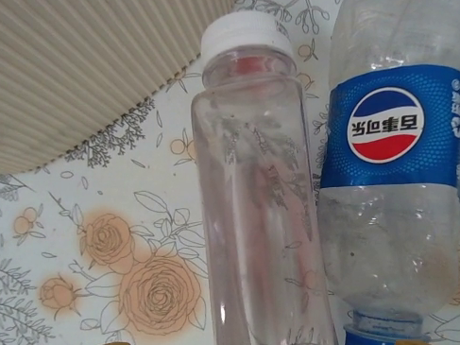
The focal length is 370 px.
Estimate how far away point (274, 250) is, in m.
0.128
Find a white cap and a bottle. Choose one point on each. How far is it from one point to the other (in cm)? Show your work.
White cap: pixel (246, 27), depth ≈ 14.5 cm
Bottle: pixel (405, 55), depth ≈ 13.4 cm
Gap in the image plane ≈ 6.0 cm
Depth gap = 14.5 - 13.4 = 1.1 cm
Total distance = sqrt(gap in the image plane^2 + depth gap^2) = sqrt(6.0^2 + 1.1^2) = 6.1 cm
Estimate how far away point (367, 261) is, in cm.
13.4
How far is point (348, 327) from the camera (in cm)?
14.4
